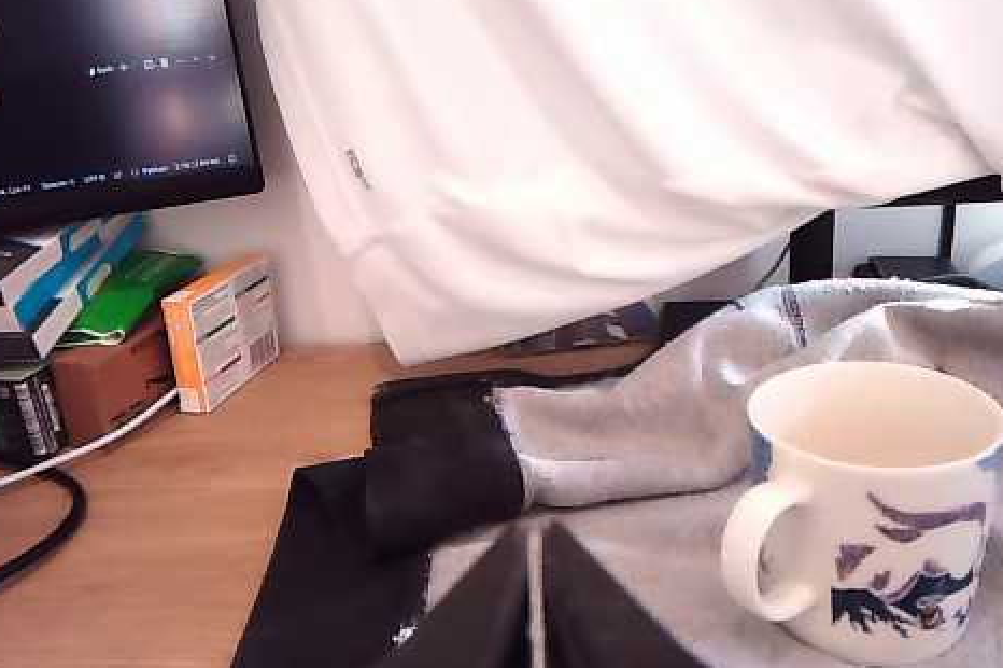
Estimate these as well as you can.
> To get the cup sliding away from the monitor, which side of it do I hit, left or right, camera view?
left
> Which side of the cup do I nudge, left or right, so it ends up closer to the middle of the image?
right
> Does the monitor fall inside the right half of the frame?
no
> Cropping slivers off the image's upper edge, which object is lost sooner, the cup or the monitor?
the monitor
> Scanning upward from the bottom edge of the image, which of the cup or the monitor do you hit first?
the cup
